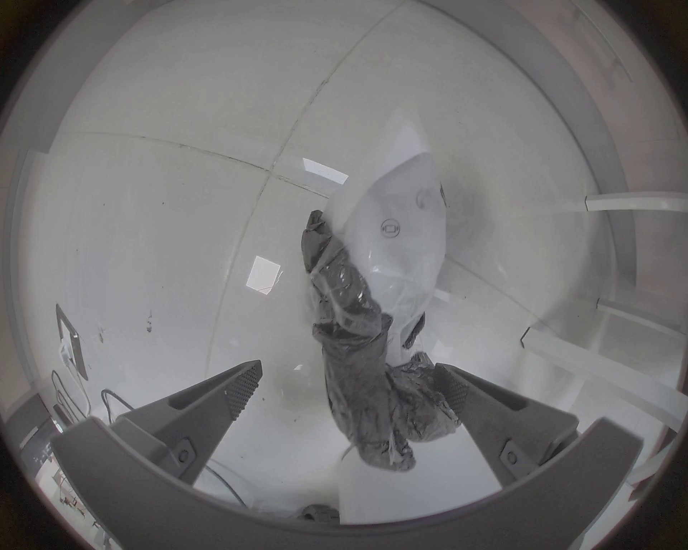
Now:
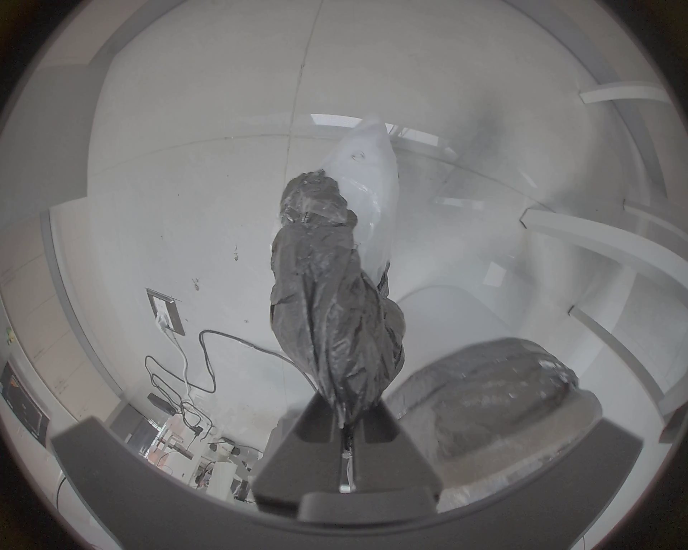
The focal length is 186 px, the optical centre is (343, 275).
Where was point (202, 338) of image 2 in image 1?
[105, 397]
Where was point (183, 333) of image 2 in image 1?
[86, 377]
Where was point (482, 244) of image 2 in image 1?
[480, 366]
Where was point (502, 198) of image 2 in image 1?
[510, 315]
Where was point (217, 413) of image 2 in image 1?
out of view
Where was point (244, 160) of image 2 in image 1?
[192, 186]
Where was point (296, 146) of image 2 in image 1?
[274, 191]
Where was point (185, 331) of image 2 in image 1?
[88, 377]
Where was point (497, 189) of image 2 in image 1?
[509, 306]
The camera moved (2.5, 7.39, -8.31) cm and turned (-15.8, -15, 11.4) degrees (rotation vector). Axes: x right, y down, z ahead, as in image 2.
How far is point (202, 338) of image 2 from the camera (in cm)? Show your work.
In image 1: (105, 397)
Lens distortion: too large to triangulate
Estimated depth ≈ 37.3 cm
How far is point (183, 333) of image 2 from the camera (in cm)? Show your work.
In image 1: (86, 377)
Lens distortion: too large to triangulate
Estimated depth ≈ 37.7 cm
